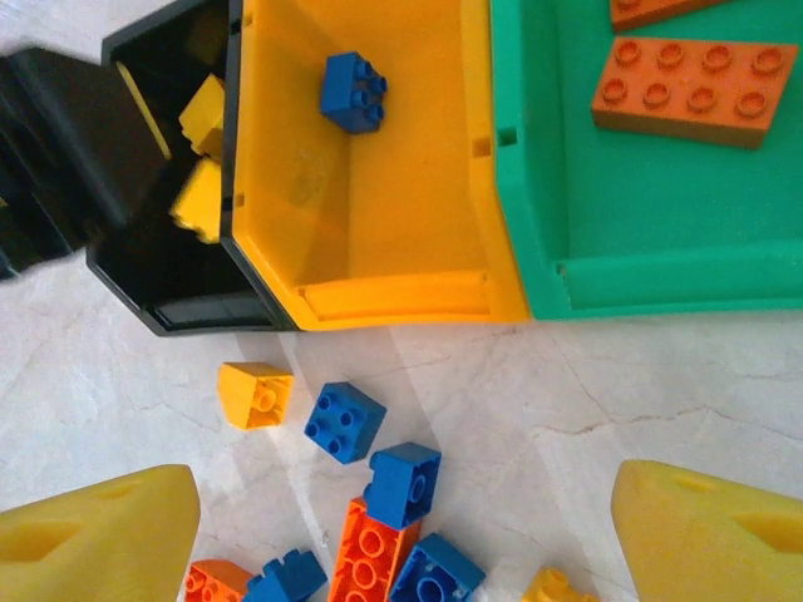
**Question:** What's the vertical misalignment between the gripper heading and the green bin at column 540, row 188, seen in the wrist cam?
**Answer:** 0.032 m up in the wrist view.

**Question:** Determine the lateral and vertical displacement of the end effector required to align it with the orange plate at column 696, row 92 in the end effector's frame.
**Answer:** 0.113 m right and 0.062 m up.

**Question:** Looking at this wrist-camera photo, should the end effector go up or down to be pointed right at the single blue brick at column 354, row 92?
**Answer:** The answer is up.

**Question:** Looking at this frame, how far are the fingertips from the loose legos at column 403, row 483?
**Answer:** 0.137 m in a straight line.

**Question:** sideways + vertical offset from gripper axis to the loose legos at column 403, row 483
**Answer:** Go 0.002 m right and 0.099 m down.

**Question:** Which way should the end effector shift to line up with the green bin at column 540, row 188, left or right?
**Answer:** For the green bin at column 540, row 188, it's right.

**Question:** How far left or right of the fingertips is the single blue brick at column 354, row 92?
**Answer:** I'd say 0.024 m left.

